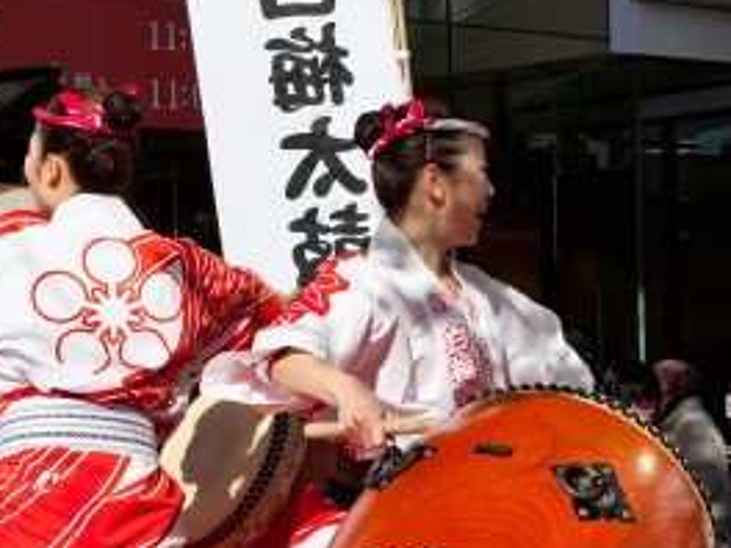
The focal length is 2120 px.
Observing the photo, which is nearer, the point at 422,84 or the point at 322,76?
the point at 322,76

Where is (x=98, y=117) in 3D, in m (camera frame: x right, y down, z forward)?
(-0.43, -0.25, 3.40)

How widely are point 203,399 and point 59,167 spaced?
85 cm

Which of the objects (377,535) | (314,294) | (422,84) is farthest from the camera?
(422,84)

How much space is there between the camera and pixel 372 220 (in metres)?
4.09

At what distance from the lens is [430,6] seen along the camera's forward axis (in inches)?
270

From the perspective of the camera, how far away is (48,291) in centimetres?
325

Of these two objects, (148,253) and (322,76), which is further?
(322,76)

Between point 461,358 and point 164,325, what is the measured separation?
466 millimetres

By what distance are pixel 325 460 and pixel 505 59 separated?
3.43m

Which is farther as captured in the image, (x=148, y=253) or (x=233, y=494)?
(x=233, y=494)

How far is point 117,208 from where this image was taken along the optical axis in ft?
11.1

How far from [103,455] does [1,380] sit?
0.69 feet

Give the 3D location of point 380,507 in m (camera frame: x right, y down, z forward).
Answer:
(0.02, 0.30, 2.68)

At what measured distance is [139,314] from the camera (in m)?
3.30

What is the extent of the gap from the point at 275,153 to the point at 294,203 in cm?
11

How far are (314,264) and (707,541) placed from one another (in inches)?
56.8

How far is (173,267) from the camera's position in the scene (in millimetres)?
3352

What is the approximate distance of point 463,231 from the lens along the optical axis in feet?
11.2

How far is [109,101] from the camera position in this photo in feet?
11.2

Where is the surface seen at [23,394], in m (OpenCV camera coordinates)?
(-0.53, 0.19, 3.29)

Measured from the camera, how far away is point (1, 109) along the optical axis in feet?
15.7

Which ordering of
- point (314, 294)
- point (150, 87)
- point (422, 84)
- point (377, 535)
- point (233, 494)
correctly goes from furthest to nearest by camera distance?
1. point (422, 84)
2. point (150, 87)
3. point (233, 494)
4. point (314, 294)
5. point (377, 535)
